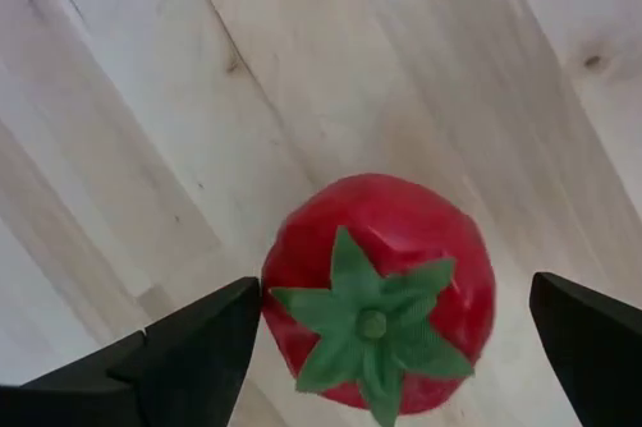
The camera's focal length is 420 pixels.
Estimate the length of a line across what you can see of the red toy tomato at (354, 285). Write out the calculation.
Real size ≈ 5.8 cm
Edge pixels: (273, 246), (482, 347)
Size in pixels = sqrt((482 - 273)^2 + (347 - 246)^2) = 232 px
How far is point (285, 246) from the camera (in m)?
0.105
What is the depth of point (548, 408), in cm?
16.1
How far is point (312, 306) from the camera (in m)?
0.094
